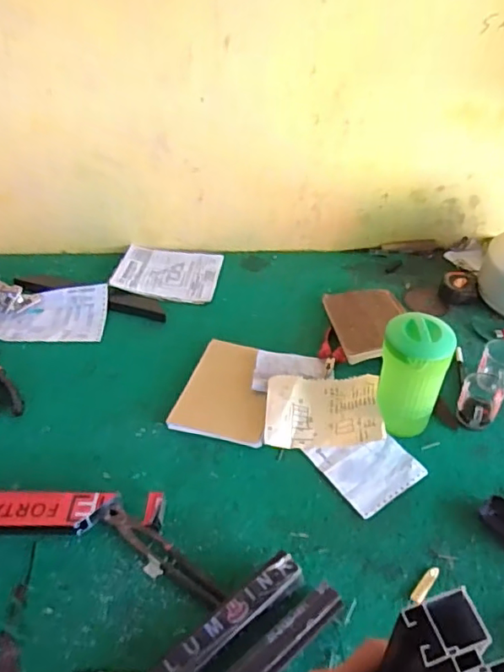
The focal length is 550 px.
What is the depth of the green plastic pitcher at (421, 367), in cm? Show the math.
Edge pixels: (429, 314), (389, 435)
Actual span ≈ 20.9 cm
Span in pixels = sqrt((429 - 389)^2 + (435 - 314)^2) = 127 px
Depth = focal length * actual span / span in pixels = 550 * 20.9 / 127 = 90.5 cm
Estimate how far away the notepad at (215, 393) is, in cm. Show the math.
Edge pixels: (166, 417), (262, 438)
Actual span ≈ 17.4 cm
Span in pixels = sqrt((262 - 166)^2 + (438 - 417)^2) = 98 px
Depth = focal length * actual span / span in pixels = 550 * 17.4 / 98 = 97.7 cm
